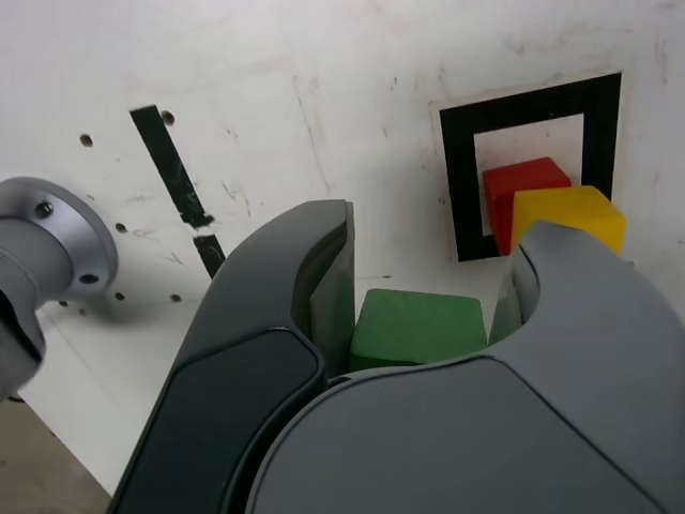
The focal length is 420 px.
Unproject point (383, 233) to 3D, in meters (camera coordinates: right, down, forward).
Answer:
(0.031, -0.016, 0.288)

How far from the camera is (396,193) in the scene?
10.65 inches

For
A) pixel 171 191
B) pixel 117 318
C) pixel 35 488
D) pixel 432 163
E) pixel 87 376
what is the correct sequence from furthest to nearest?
pixel 35 488 > pixel 87 376 > pixel 117 318 > pixel 171 191 > pixel 432 163

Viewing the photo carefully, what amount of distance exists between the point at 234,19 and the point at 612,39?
0.650ft

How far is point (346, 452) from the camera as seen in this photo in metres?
0.055

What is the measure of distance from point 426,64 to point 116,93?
7.52 inches

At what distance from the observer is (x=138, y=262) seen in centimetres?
33.1

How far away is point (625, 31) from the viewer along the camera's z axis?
0.207m

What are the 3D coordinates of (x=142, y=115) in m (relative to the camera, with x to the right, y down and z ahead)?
(-0.126, -0.091, 0.265)

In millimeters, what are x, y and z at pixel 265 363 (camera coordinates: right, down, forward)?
(-12, 18, 69)

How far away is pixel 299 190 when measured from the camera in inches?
10.97

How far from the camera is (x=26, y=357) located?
25.8cm

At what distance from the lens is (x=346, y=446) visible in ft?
0.182

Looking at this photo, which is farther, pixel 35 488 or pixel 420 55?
pixel 35 488

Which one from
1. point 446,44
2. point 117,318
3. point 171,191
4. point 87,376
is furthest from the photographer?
point 87,376

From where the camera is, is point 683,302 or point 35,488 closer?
point 683,302

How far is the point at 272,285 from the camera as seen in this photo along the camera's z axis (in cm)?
8.4

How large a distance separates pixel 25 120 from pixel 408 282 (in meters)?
0.286

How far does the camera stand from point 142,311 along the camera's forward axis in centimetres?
35.8

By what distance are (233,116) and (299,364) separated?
0.224 m

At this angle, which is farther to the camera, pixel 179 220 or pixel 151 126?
pixel 179 220

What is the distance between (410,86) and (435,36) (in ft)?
0.090

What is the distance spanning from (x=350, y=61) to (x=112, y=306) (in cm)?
28.3
